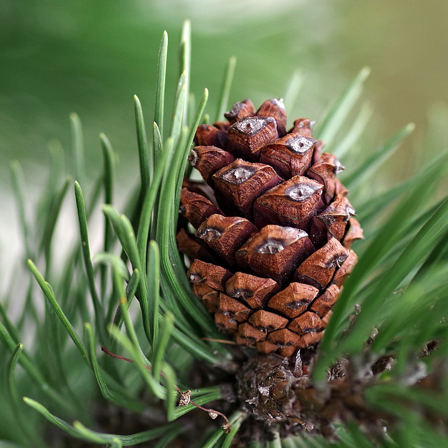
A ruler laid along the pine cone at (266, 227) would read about 4.3 cm.
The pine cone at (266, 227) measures 3.0 cm across.
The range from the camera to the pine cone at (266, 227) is 10.6 cm.
